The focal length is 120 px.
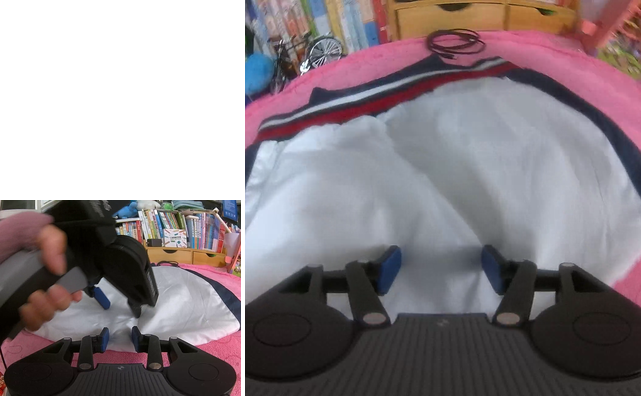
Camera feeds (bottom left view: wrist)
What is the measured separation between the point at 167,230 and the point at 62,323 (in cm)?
56.5

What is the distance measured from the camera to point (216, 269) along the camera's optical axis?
0.43m

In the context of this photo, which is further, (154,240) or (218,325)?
(154,240)

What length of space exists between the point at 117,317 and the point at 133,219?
502 millimetres

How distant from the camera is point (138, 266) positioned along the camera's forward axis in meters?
0.09

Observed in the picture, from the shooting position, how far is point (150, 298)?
0.13 m

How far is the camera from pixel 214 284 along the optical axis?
0.20 meters

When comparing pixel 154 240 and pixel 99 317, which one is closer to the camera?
pixel 99 317

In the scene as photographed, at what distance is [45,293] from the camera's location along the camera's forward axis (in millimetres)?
72

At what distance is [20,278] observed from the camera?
0.05m

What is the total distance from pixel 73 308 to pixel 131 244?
17.8 cm

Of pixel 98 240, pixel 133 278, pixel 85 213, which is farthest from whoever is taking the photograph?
pixel 133 278

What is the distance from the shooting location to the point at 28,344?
0.15 m

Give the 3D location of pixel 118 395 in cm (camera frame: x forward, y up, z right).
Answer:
(3.6, -3.9, -0.1)

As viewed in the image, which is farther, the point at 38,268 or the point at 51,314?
the point at 51,314

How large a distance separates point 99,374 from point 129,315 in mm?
141

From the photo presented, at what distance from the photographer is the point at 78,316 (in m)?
0.20

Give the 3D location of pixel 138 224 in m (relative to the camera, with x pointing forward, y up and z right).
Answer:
(0.476, 0.341, 0.085)

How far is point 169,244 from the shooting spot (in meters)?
0.50

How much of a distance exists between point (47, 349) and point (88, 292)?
124 mm

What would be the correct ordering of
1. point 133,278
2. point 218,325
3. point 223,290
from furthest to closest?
point 223,290
point 218,325
point 133,278

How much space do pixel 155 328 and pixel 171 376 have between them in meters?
0.11

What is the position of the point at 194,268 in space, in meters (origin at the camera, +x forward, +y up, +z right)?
(0.451, 0.136, 0.331)
